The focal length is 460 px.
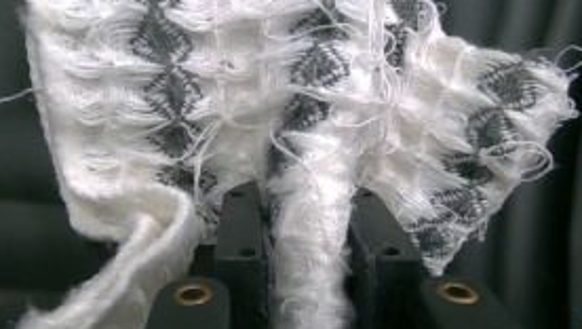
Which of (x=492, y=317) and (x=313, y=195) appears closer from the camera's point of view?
(x=492, y=317)

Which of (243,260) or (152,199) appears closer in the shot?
(243,260)

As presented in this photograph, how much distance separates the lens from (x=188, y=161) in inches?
4.41

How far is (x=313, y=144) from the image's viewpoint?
9.5cm

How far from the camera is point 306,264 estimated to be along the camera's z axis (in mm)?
85

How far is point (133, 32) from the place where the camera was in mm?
105

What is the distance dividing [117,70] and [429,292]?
0.269 ft

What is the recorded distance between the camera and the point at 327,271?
0.278 feet

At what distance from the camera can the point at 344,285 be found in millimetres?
85

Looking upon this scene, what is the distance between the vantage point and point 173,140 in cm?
11.0

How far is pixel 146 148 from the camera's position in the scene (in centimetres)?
11.1

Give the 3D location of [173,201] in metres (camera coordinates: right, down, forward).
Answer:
(-0.028, 0.009, 0.107)

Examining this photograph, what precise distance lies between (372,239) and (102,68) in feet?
0.237

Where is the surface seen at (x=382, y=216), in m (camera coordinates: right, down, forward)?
(0.018, 0.010, 0.092)

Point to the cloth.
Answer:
(285,70)
